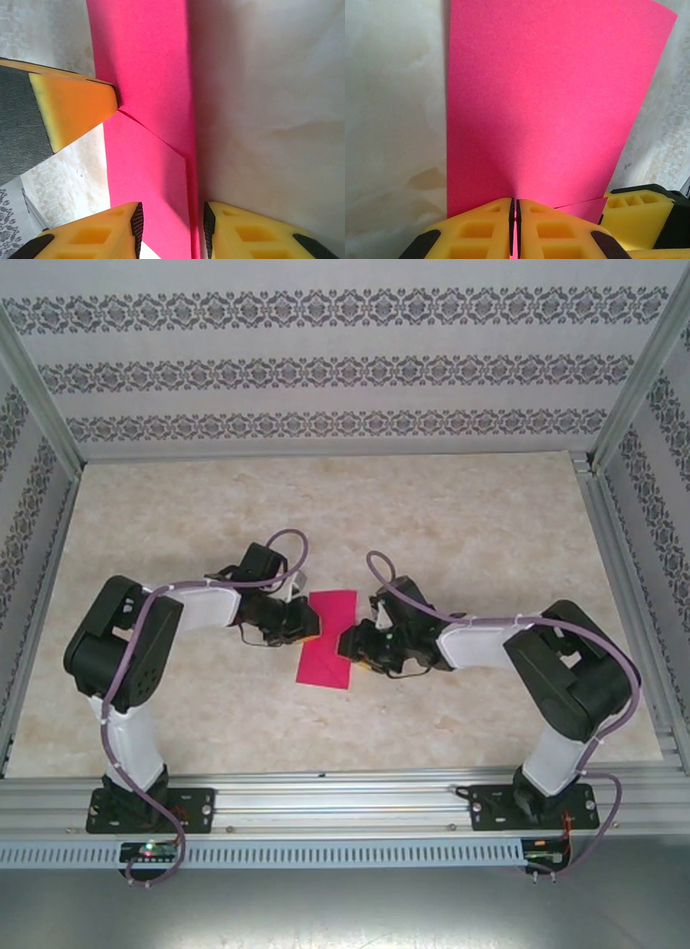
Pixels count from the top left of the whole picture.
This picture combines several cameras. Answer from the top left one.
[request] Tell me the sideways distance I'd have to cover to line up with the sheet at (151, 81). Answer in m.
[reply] 0.010 m to the left to line up with the sheet at (151, 81).
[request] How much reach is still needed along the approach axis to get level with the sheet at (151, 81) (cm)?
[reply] Around 3.1 cm to go.
